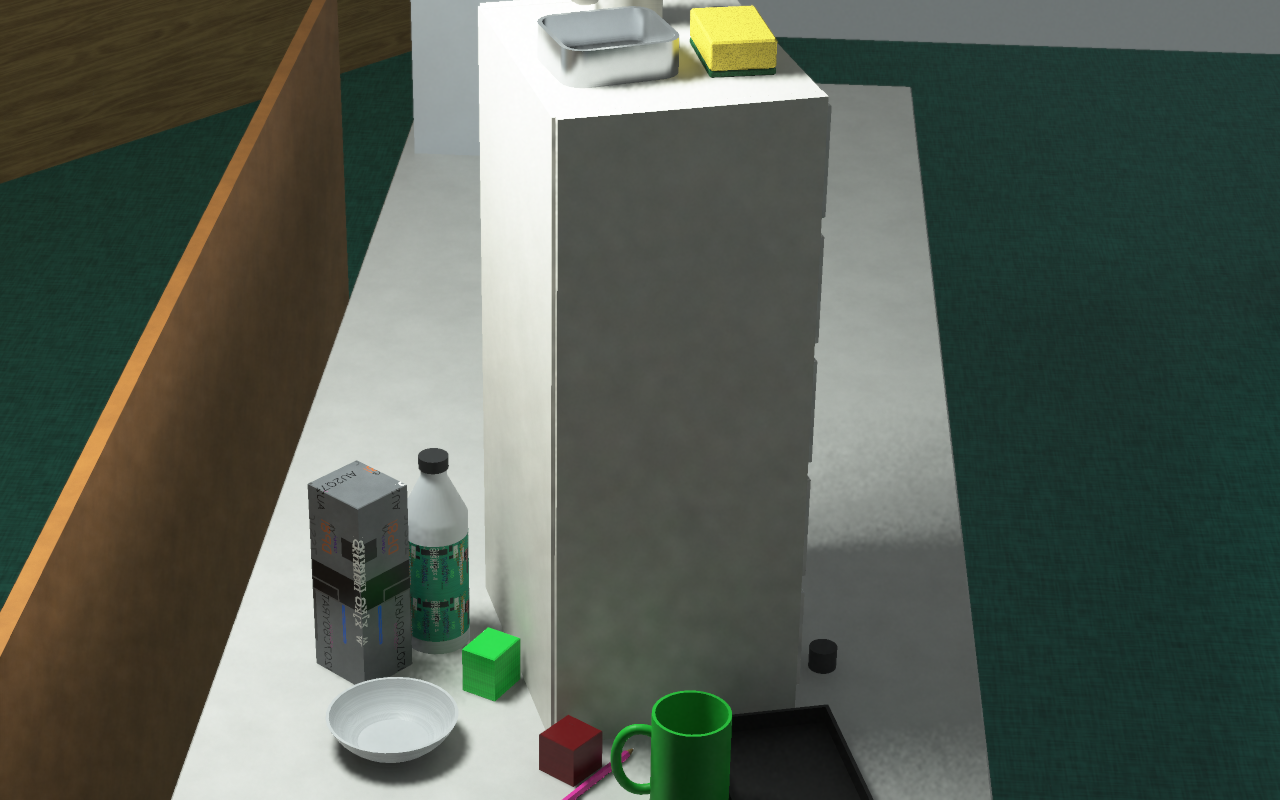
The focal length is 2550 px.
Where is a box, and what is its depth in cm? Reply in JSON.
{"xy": [360, 573], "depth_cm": 245.3}
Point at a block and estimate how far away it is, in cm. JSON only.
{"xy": [491, 664], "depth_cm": 248.4}
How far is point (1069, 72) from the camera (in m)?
6.735
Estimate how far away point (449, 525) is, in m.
2.512
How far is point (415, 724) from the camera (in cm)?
246.1
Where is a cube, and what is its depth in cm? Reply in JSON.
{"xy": [570, 750], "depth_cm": 236.5}
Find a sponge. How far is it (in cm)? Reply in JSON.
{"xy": [733, 41], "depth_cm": 222.3}
